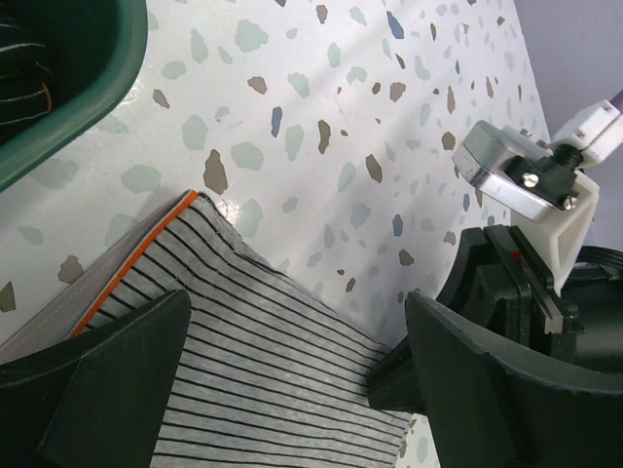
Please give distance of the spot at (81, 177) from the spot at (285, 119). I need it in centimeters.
They're about 10.3 centimeters apart.
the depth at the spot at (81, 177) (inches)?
5.6 inches or so.
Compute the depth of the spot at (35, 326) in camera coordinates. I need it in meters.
Approximately 0.134 meters.
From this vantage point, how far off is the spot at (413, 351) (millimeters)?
138 millimeters from the camera.
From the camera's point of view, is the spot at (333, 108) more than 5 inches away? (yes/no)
Yes
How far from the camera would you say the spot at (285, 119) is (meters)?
The spot at (285, 119) sits about 0.204 meters away.
